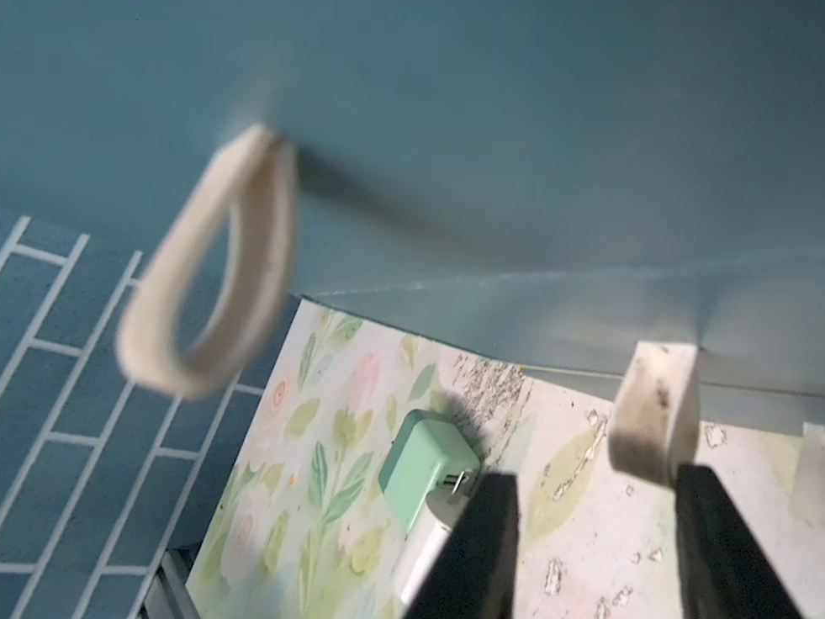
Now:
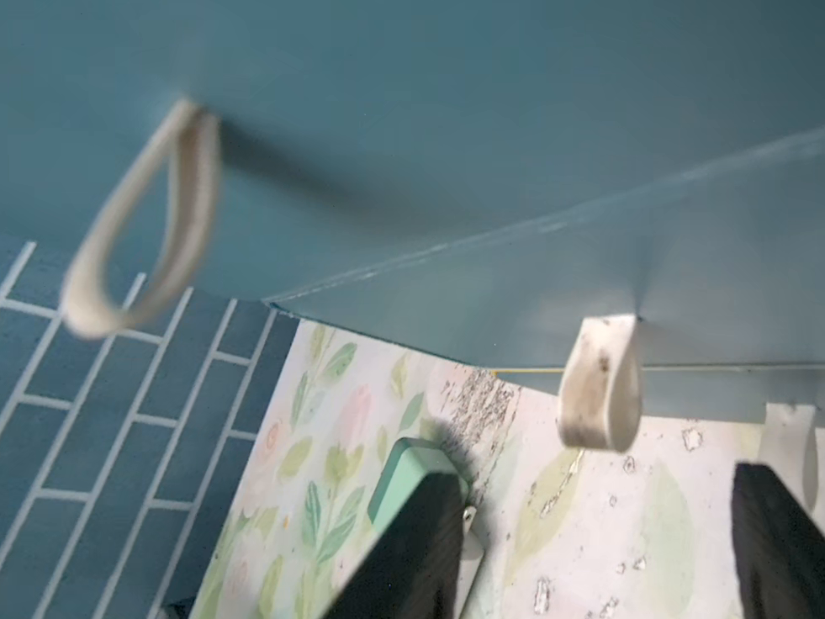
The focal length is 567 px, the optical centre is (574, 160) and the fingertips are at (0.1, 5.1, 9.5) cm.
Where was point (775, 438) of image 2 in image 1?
[814, 455]
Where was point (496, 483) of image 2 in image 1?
[509, 461]
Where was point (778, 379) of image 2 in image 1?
[817, 403]
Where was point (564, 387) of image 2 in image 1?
[615, 406]
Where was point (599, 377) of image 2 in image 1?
[658, 411]
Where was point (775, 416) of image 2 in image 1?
[813, 435]
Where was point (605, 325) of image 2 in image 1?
[664, 353]
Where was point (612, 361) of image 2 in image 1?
[672, 395]
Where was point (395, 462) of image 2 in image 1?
[407, 433]
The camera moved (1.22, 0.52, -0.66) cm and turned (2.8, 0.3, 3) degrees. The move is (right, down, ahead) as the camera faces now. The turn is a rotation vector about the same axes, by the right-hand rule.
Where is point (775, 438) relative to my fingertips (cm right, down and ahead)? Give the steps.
Same point in image 1: (814, 455)
Lens distortion: small
Corrected for the turn = (814, 455) rotated by (-2.8, -0.3, -3) degrees = (833, 477)
Shift in x = 833 - 775 = 58 px
Pixels from centre = 833 - 574 = 259 px
Depth = (focal length * move right - pixels from centre * move ahead) / shift = (567 * 1.22 - 259 * (-0.66)) / 58 = (691.74 - (-170.94)) / 58 = 862.68 / 58 = 14.9 cm
Right of the camera ~ 5.3 cm
Down from the camera ~ 6.8 cm
From the fingertips = (right, down, depth) - fingertips = (5.3, 6.8, 14.9) - (0.1, 5.1, 9.5) = (5.2, 1.7, 5.4) cm
If I closed now, would that point be between the fingertips? no
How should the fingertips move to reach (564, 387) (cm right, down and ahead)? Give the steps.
Same point in image 1: (615, 406)
Lens distortion: small
Corrected for the turn = (615, 406) rotated by (-2.8, -0.3, -3) degrees = (627, 437)
Shift in x = 627 - 564 = 63 px
Pixels from centre = 627 - 574 = 53 px
Depth = (focal length * move right - pixels from centre * move ahead) / shift = (567 * 1.22 - 53 * (-0.66)) / 63 = (691.74 - (-34.98)) / 63 = 726.72 / 63 = 11.5 cm
Right of the camera ~ -0.2 cm
Down from the camera ~ 4.3 cm
From the fingertips = (right, down, depth) - fingertips = (-0.2, 4.3, 11.5) - (0.1, 5.1, 9.5) = (-0.3, -0.8, 2.0) cm
If I closed now, would that point be between the fingertips? no
